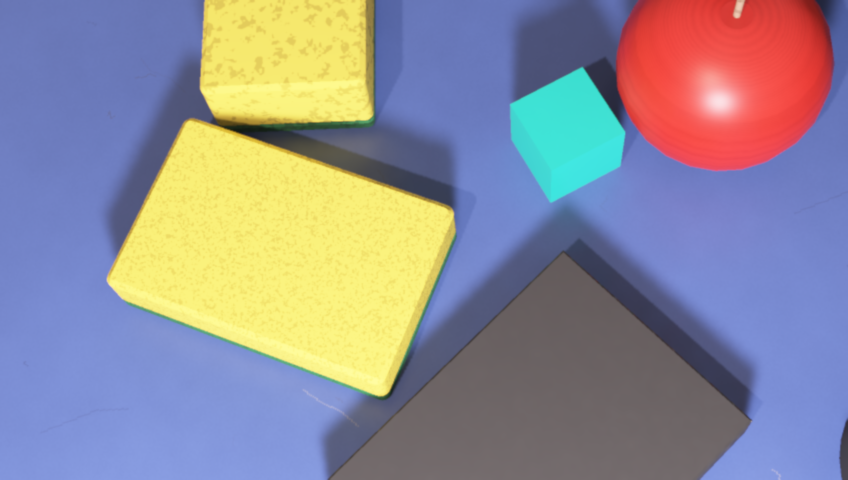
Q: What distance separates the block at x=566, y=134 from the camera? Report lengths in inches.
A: About 19.5 in.
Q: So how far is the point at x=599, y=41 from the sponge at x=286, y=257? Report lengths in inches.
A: About 6.1 in.
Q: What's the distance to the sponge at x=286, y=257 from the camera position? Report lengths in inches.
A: About 19.4 in.
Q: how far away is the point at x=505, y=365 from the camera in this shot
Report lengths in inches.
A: About 18.8 in.
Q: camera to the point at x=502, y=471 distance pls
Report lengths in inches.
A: About 18.3 in.
